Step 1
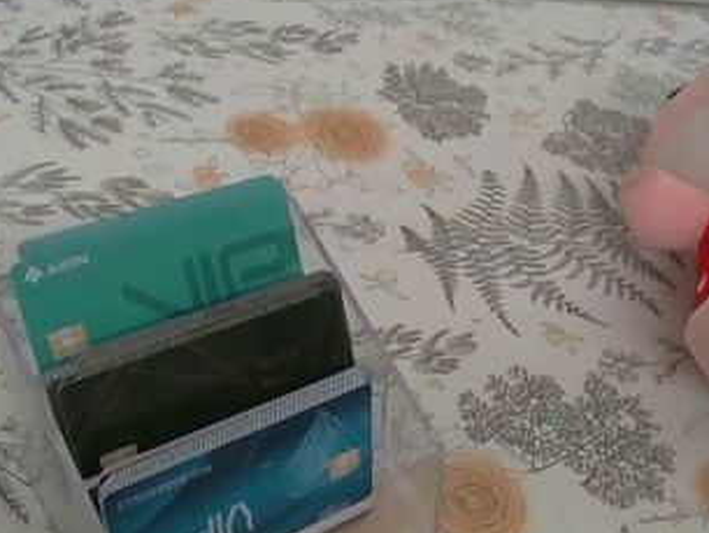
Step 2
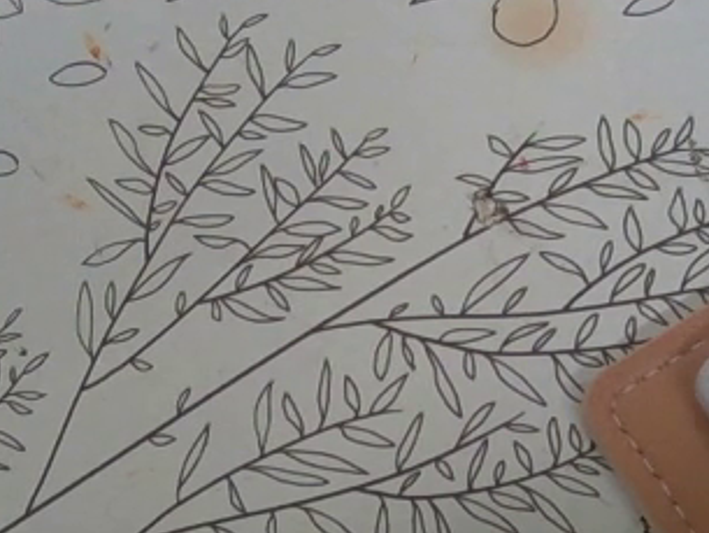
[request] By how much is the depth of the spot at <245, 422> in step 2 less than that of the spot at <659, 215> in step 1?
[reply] 283 millimeters.
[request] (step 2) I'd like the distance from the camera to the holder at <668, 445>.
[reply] 99 millimeters.
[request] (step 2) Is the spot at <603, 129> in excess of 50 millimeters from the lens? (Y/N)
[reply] Y.
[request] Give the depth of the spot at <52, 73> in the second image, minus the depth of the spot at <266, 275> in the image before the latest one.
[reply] -177 millimeters.
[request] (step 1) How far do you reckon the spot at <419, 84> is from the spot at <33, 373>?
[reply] 284 millimeters.
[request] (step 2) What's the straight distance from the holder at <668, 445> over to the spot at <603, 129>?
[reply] 38 millimeters.
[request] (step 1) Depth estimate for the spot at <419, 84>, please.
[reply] 480 millimeters.
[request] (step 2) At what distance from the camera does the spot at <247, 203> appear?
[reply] 114 millimeters.
